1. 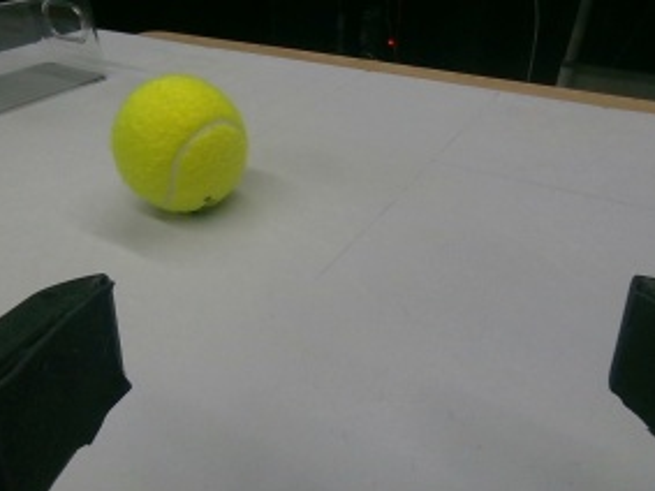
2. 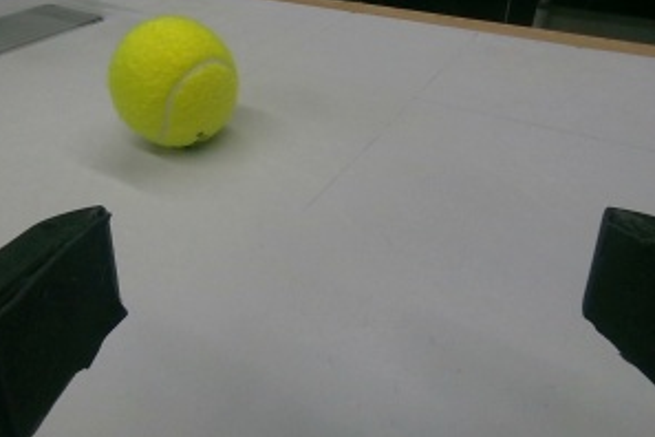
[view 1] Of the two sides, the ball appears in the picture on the left.
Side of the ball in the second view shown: left.
